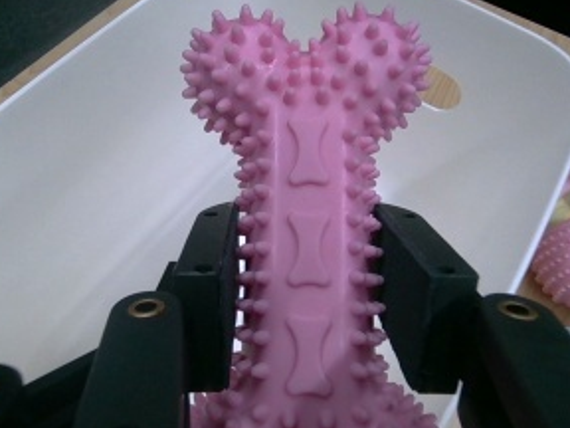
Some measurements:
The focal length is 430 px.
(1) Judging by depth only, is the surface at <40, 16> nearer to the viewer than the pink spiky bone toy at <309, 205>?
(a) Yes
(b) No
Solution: (b) No
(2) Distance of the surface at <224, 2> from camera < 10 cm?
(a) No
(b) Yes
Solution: (a) No
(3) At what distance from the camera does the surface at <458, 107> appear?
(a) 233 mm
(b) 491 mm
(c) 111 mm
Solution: (a) 233 mm
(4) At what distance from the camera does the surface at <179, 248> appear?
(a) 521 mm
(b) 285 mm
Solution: (b) 285 mm
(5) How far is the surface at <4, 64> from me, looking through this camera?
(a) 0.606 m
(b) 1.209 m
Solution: (b) 1.209 m
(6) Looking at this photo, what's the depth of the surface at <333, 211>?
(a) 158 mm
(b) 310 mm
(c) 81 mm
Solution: (c) 81 mm
